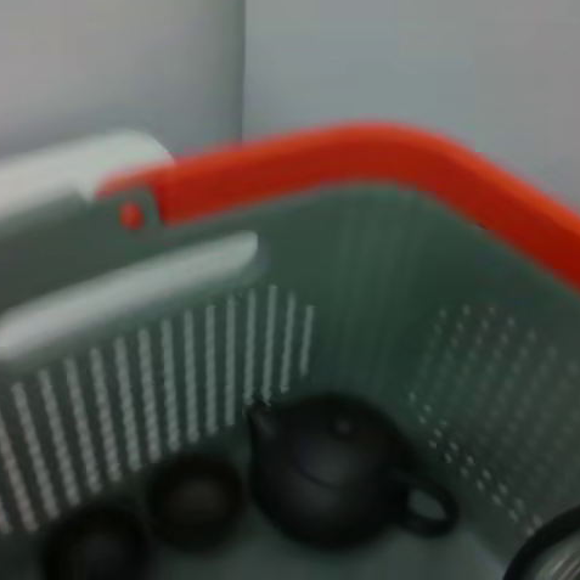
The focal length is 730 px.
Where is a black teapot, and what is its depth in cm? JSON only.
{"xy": [334, 477], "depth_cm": 33.9}
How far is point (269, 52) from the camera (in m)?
0.571
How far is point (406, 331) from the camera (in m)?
0.366
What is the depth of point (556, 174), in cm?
34.5
